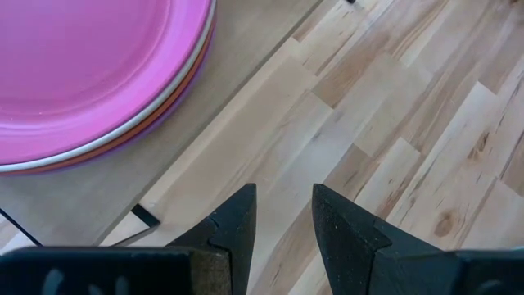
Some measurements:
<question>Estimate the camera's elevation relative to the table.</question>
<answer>around 12.4 in</answer>
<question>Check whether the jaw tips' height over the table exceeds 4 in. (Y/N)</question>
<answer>Y</answer>
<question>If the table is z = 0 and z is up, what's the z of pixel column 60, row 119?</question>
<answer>around 7.1 in</answer>
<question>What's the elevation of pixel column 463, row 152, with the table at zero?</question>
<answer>around 0.0 in</answer>
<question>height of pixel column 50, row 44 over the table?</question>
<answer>around 6.9 in</answer>
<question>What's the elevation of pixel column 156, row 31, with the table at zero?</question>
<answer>around 6.9 in</answer>
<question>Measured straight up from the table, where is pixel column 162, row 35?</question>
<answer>around 6.9 in</answer>
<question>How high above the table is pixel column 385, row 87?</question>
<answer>around 0.0 in</answer>
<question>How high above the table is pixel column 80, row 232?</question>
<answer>around 5.8 in</answer>
